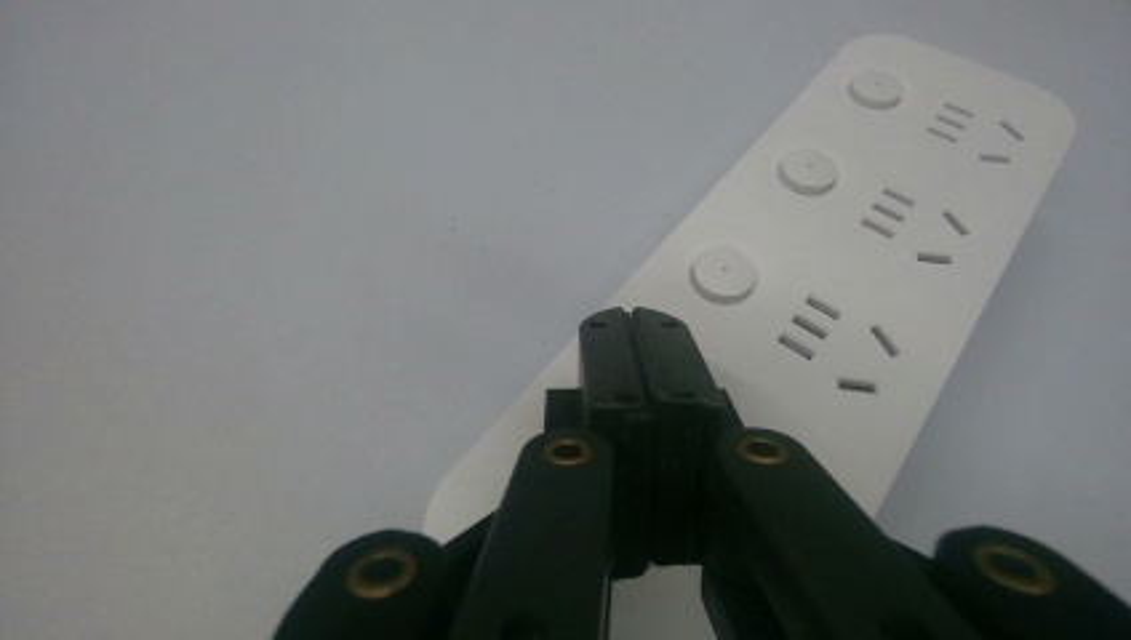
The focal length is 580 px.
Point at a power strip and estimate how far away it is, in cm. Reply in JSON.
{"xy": [825, 270], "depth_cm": 13.9}
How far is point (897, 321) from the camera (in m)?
0.131
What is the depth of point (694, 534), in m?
0.076
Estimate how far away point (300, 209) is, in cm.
19.0
